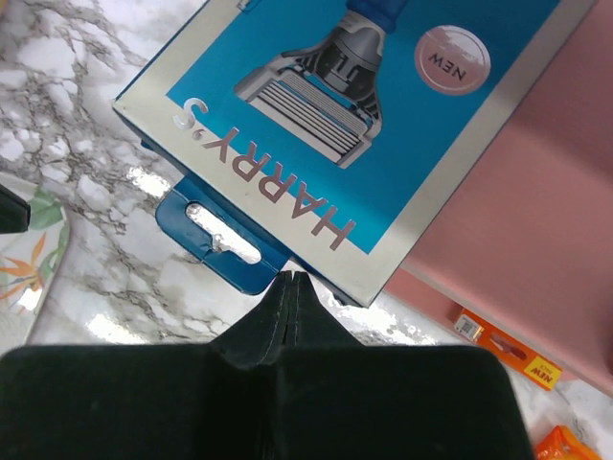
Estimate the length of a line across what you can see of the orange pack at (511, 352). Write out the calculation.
Real size ≈ 9.3 cm
Endpoints: (457, 317), (556, 381)
Apparent size = √((556 - 457)² + (381 - 317)²) = 118 px
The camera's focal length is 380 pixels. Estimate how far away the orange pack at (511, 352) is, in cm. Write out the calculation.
Distance = focal length × real size / apparent size = 380 × 9.3 / 118 = 29.9 cm
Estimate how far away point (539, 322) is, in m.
0.163
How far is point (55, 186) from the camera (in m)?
0.352
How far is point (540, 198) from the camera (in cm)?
16.9
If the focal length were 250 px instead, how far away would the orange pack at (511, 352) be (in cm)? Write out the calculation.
Distance = focal length × real size / apparent size = 250 × 9.3 / 118 = 19.7 cm
